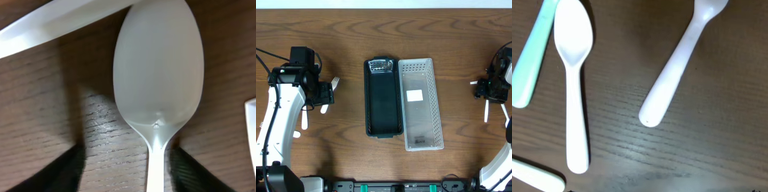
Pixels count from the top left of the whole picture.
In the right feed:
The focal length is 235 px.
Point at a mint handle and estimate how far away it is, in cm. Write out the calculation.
Pixel: (530, 60)
Edges: (525, 44), (544, 51)
Size in pixels = sqrt((544 - 525)^2 + (51 - 44)^2) = 20 px
Real size: about 1.7 cm
Distance = focal length * real size / size in pixels = 235 * 1.7 / 20 = 20.0 cm
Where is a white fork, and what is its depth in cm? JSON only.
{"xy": [678, 64], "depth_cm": 20.3}
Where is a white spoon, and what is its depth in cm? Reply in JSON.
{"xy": [573, 78], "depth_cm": 20.5}
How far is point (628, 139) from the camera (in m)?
0.229
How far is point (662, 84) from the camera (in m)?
0.208
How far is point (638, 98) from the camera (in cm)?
21.7
